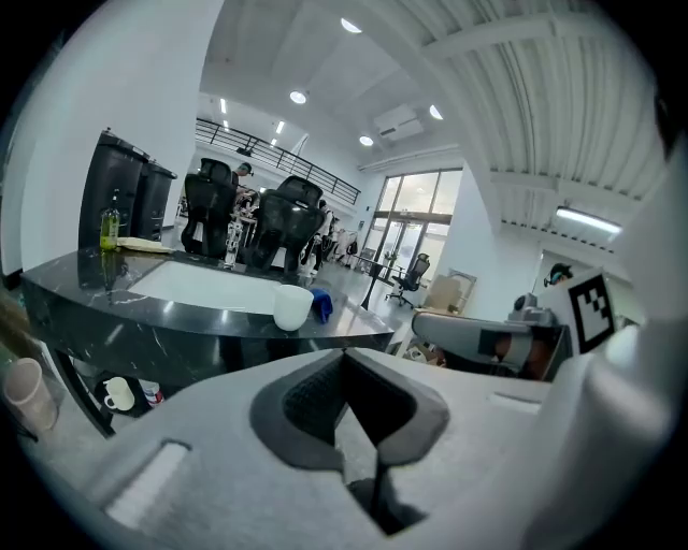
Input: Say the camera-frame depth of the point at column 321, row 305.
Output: Depth: 1.6 feet.
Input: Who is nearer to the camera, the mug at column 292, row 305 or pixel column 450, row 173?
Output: Closer: the mug at column 292, row 305
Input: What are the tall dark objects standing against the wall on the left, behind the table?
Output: Black trash bins
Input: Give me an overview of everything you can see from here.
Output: Your gripper is in the foreground, facing a dark table with a white cup, a blue item and a bottle of yellow-green liquid on it. Behind the table are black office chairs, dark bins and some people in a large, bright room. There is a railing along an upper level, and tall windows and glass doors let in light at the back.
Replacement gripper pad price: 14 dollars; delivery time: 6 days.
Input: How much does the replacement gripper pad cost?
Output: 14 dollars
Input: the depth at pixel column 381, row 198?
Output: 20.3 feet from the camera.
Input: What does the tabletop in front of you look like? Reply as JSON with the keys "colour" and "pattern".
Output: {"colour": "black", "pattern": "marble-like with pale veins"}
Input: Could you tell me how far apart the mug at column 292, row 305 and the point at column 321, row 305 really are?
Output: About 0.6 feet.
